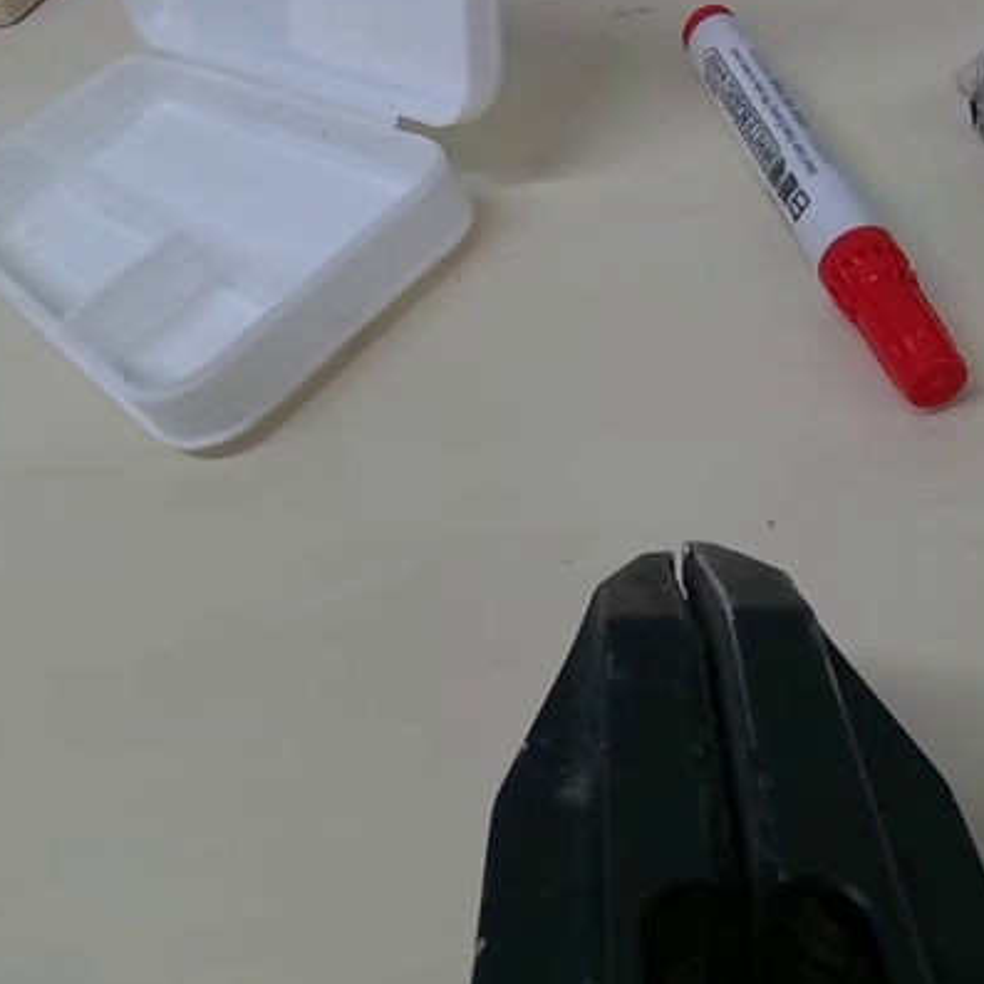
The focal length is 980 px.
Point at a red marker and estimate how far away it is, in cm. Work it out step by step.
Pixel: (856, 256)
Opposite edges: (792, 227), (853, 186)
Apparent size = sqrt((853 - 792)**2 + (227 - 186)**2) = 73 px
Real size ~ 1.2 cm
Distance from the camera = focal length * real size / apparent size = 980 * 1.2 / 73 = 16.1 cm
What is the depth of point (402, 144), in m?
0.222
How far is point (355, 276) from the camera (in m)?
0.203
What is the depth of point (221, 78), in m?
0.286
